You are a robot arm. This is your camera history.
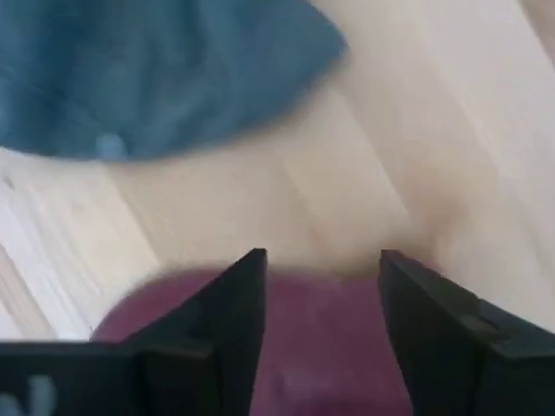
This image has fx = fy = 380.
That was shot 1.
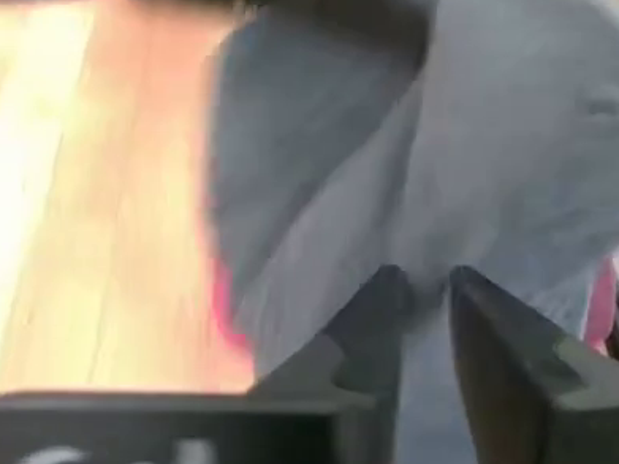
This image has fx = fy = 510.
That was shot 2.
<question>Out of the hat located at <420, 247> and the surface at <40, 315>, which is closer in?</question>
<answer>the hat located at <420, 247></answer>
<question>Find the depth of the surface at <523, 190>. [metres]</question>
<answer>roughly 0.105 m</answer>
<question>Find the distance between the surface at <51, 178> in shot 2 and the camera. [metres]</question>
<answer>roughly 0.374 m</answer>
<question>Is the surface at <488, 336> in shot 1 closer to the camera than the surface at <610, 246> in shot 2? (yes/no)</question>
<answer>yes</answer>
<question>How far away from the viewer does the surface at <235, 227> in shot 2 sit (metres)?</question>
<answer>roughly 0.150 m</answer>
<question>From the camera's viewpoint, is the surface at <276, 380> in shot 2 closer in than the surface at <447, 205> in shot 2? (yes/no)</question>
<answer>yes</answer>
